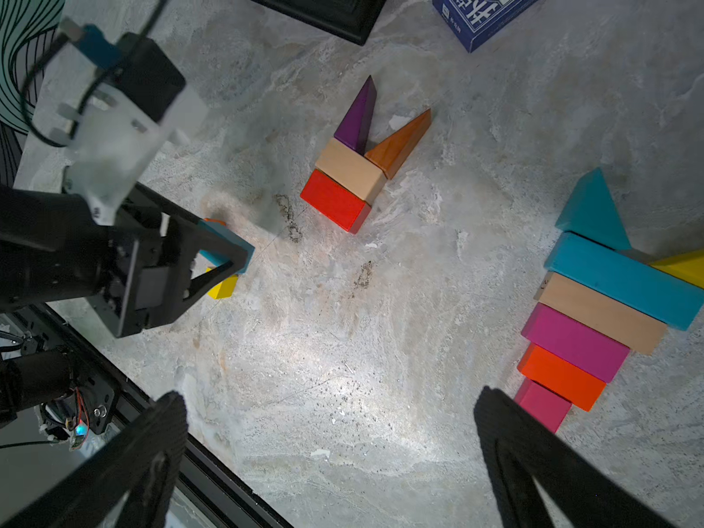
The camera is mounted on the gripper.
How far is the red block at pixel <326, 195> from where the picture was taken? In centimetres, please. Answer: 27.6
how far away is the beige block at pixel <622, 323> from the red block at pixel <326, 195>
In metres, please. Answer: 0.244
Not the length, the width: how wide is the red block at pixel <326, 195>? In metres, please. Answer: 0.029
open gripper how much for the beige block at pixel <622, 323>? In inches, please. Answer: 1.0
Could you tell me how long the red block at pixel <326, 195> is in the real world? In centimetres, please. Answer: 6.3
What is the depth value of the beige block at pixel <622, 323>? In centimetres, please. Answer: 21.5
